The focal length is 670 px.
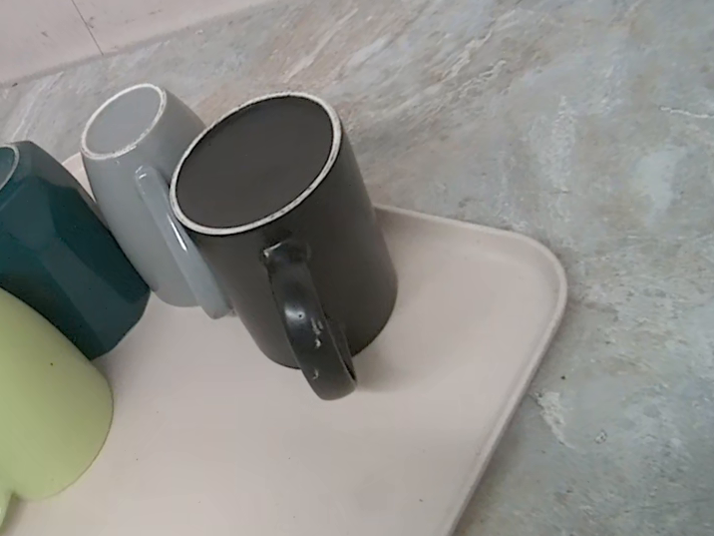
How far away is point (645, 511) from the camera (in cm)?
27.1

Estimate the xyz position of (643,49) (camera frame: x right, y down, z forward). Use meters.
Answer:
(0.141, -0.105, 0.416)

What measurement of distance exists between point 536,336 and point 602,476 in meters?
0.060

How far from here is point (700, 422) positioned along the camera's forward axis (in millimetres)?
287

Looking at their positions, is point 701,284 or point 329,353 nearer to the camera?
point 329,353

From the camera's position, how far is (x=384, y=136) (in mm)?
434

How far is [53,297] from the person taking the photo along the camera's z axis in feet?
1.133

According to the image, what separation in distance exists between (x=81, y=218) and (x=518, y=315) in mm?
225

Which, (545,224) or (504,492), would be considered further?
(545,224)

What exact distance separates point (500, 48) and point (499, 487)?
0.263 metres

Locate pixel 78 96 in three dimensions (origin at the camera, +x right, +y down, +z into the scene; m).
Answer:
(-0.260, -0.150, 0.589)

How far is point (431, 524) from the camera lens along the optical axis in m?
0.280

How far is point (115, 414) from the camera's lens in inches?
13.90

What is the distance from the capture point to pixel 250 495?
0.304 metres

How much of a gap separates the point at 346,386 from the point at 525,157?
0.173 meters

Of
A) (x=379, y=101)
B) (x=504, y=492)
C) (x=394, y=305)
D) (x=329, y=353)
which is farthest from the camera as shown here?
(x=379, y=101)

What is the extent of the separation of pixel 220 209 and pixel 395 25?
26.7 centimetres

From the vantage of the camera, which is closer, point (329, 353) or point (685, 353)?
point (329, 353)

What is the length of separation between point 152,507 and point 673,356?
23.1 cm

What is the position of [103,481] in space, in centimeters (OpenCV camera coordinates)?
(-13.3, 10.6, 32.8)

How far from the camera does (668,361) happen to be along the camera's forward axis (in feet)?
0.998

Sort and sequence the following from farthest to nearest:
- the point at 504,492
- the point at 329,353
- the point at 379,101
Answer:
the point at 379,101
the point at 504,492
the point at 329,353

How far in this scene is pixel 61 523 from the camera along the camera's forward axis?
31.8 centimetres
